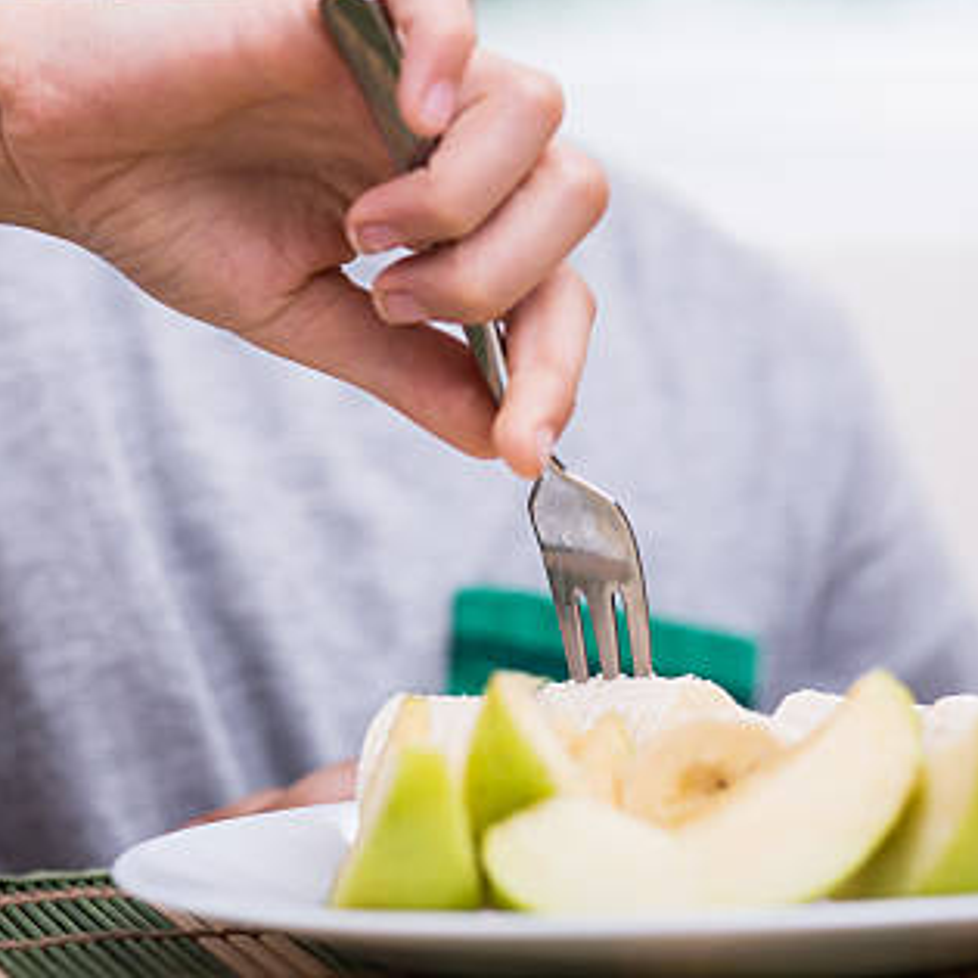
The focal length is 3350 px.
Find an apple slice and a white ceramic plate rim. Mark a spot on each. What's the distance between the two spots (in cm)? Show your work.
Apple slice: pixel (728, 836), depth ≈ 54.8 cm
White ceramic plate rim: pixel (718, 926), depth ≈ 51.8 cm
Gap across the image ≈ 1.0 cm
Depth gap = 54.8 − 51.8 = 3.0 cm
Total distance = √(gap across the image² + depth gap²) = √(1.0² + 3.0²) = 3.2 cm
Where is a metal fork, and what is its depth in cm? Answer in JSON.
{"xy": [557, 495], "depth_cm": 70.2}
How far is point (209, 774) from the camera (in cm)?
100.7
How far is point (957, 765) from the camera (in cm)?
55.8
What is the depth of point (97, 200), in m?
0.752
